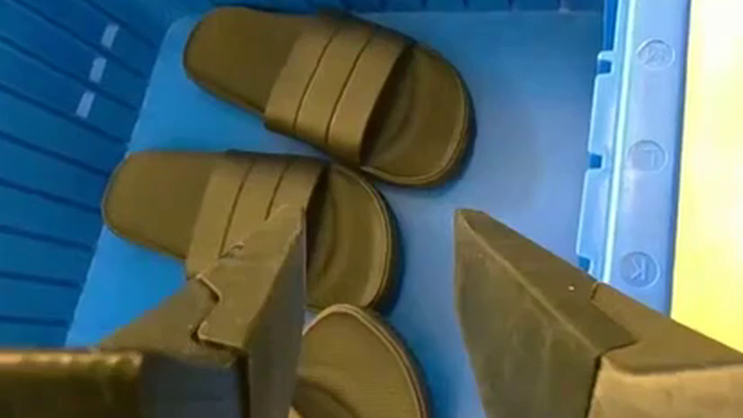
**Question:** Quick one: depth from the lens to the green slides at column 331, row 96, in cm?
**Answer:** 39.6cm.

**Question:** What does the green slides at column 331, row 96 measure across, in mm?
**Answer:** 98mm.

